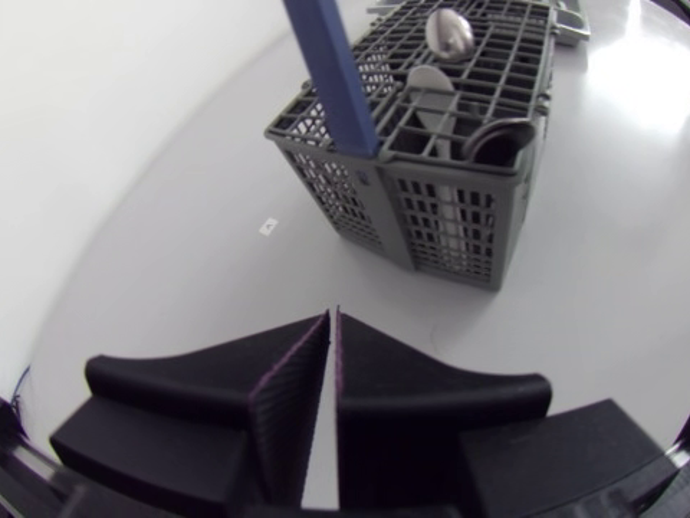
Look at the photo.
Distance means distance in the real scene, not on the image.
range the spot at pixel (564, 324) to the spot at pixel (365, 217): 15.3 cm.
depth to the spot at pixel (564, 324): 17.8 cm.
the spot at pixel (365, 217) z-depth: 20.7 cm.
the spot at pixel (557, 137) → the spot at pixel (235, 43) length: 63.8 cm.
